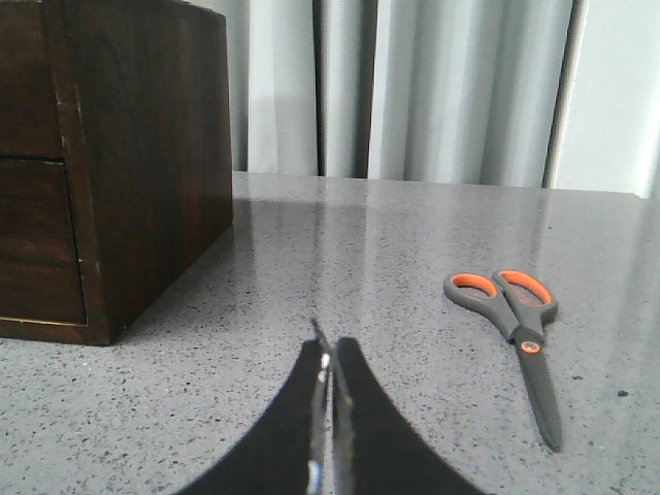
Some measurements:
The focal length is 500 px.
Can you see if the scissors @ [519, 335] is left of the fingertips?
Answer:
no
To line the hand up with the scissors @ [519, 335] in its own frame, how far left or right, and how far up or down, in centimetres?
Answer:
right 12.1 cm, down 10.3 cm
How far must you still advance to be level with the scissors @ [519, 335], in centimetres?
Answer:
18.2 cm
